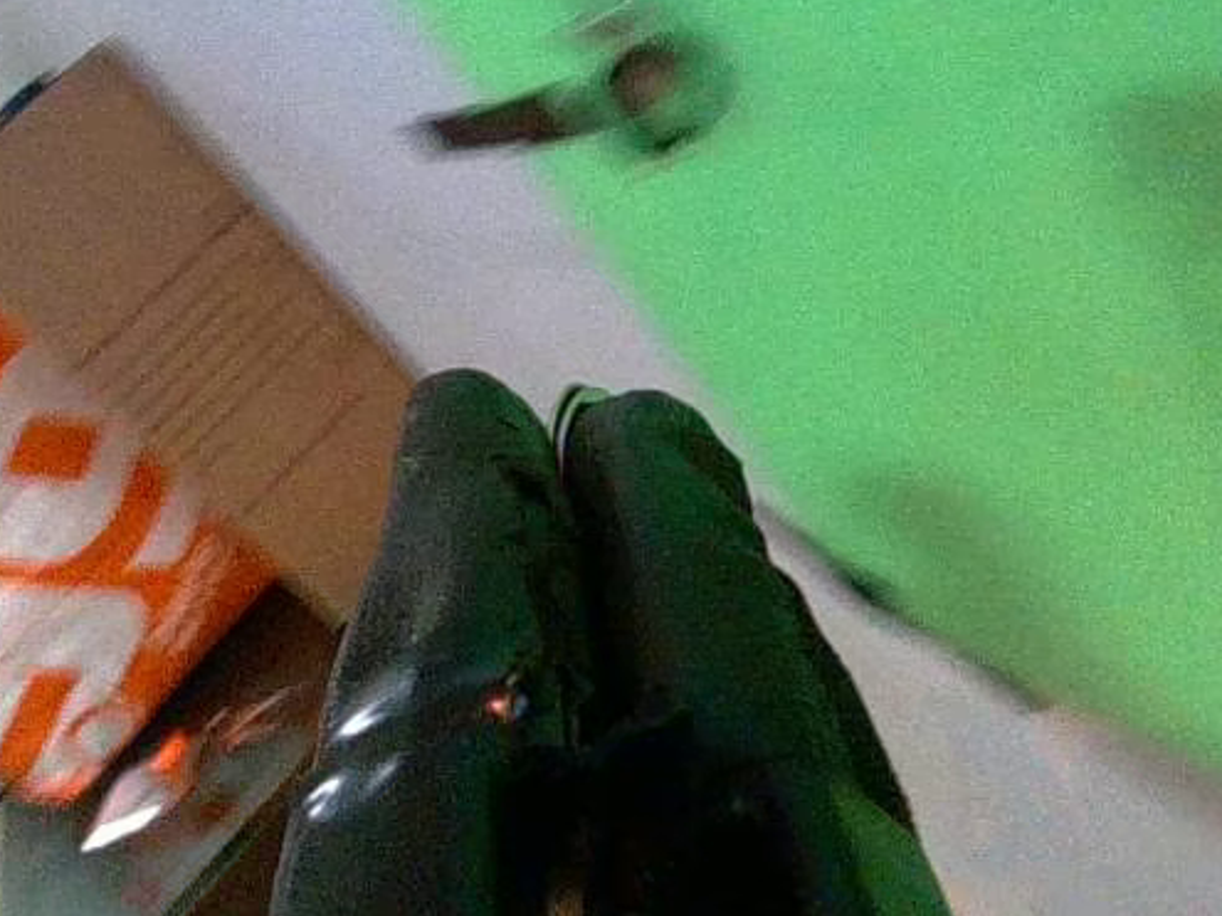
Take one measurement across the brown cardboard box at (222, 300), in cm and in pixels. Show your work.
Physical span ≈ 15.3 cm
Edges: (122, 411), (280, 237)
Apparent span = √((280 - 122)² + (411 - 237)²) = 235 px
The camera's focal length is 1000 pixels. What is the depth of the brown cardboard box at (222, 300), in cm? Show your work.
Depth = focal length × physical span / apparent span = 1000 × 15.3 / 235 = 65.1 cm
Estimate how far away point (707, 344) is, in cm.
32.2
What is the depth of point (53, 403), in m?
0.74
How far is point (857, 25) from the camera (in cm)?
17.3
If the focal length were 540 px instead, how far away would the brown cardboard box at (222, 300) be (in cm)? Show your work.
Depth = focal length × physical span / apparent span = 540 × 15.3 / 235 = 35.2 cm
